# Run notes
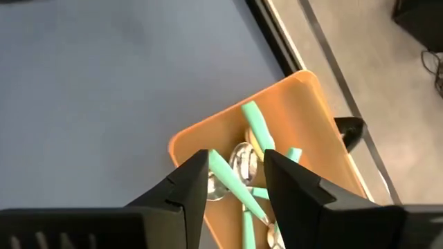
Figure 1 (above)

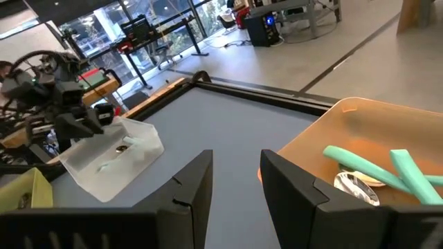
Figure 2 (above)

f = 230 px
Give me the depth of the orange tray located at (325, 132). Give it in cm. It's 31.6cm away.
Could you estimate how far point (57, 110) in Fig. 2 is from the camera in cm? Approximately 48.1cm.
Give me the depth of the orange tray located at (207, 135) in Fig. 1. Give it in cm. It's 27.3cm away.
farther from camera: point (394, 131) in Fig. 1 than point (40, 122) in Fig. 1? yep
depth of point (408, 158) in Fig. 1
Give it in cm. Roughly 177.7cm.
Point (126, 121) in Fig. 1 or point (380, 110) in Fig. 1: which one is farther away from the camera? I think point (380, 110) in Fig. 1.
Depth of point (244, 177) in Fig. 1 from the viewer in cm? It's 26.8cm away.
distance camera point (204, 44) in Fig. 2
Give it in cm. Point (204, 44) in Fig. 2 sits about 491.2cm away.
